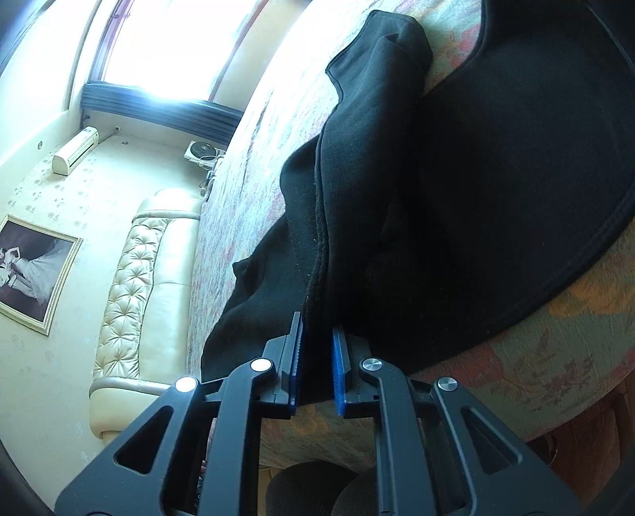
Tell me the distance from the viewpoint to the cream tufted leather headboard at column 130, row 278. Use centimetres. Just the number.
130.0
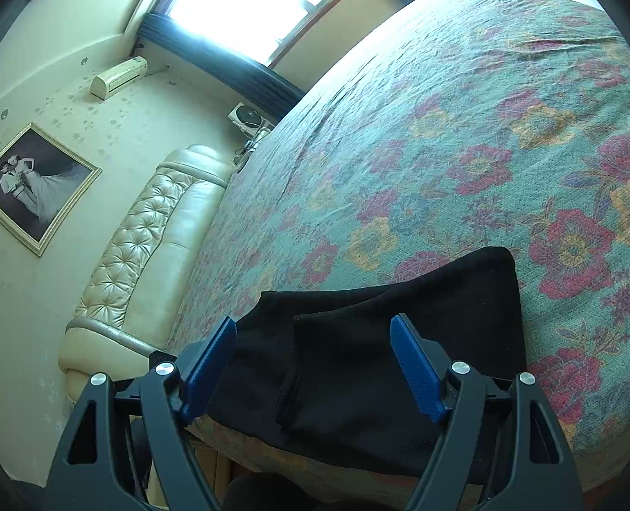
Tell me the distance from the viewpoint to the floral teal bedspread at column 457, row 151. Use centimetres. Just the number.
25.4
